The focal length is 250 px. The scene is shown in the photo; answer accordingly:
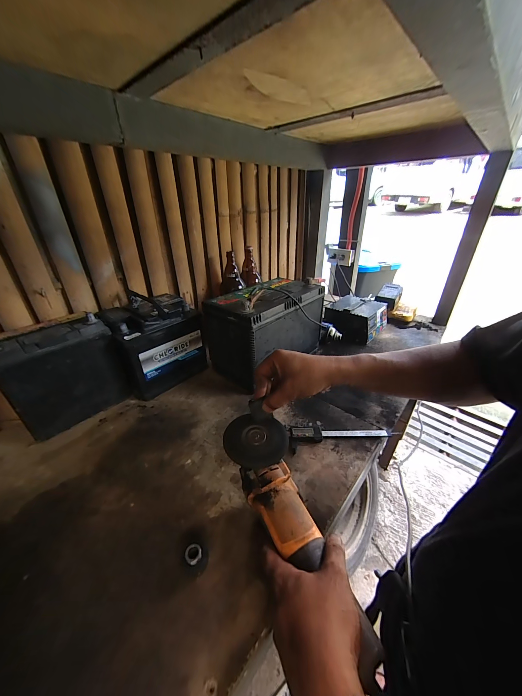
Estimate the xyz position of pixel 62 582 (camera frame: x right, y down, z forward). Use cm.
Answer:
(-24.5, 28.9, 31.1)

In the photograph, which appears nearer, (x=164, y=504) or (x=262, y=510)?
(x=262, y=510)

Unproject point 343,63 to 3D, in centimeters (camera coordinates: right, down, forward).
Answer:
(13.3, -46.0, 40.8)

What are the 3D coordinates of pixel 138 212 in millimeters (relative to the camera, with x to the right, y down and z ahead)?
(-313, -347, 643)

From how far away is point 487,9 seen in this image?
0.18m

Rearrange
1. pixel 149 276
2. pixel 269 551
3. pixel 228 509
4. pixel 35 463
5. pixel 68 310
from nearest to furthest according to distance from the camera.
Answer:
pixel 269 551 → pixel 228 509 → pixel 35 463 → pixel 68 310 → pixel 149 276

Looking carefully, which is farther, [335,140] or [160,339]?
[335,140]

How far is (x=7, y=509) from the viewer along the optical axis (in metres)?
0.40

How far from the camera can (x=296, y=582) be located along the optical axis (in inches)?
9.85

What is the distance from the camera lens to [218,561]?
0.32 meters

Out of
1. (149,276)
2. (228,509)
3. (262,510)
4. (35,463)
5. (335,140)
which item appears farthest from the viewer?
(335,140)

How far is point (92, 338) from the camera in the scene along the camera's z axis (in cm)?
51.0

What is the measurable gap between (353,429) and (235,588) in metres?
0.33

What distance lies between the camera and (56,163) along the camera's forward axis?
0.50 meters

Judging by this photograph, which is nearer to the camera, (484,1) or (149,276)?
(484,1)

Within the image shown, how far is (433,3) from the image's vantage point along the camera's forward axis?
0.552 feet

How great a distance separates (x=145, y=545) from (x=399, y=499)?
1.31 metres

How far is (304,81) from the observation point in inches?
18.06

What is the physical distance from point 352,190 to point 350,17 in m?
0.90

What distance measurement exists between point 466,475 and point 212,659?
148.4cm

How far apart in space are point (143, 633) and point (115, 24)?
2.313ft

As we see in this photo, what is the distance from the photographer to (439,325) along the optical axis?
0.93 m

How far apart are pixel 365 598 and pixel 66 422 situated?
126.9 cm
